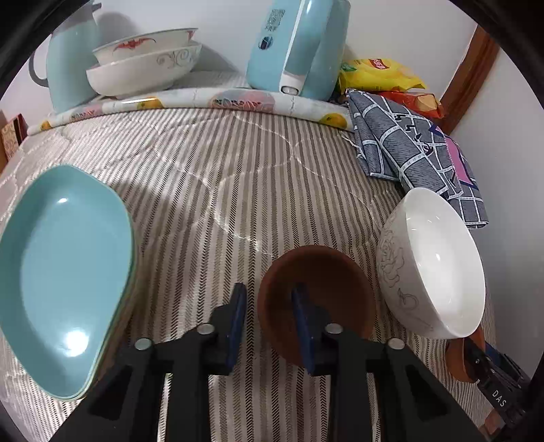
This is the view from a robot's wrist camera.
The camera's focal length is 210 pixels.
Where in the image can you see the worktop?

(221, 170)

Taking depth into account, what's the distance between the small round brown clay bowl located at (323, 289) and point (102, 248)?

14.9 centimeters

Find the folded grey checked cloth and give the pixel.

(408, 153)

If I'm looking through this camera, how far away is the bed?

No bed in this image

